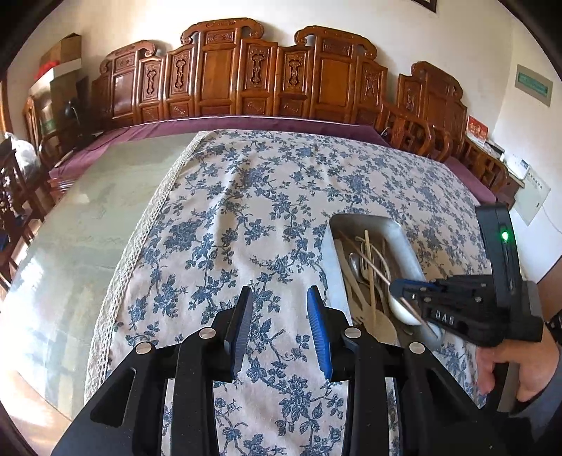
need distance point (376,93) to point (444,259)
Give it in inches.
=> 49.1
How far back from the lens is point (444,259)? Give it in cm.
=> 33.1
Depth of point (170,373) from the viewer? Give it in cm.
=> 6.4
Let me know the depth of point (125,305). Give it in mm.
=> 226
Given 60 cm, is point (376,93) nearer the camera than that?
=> No.
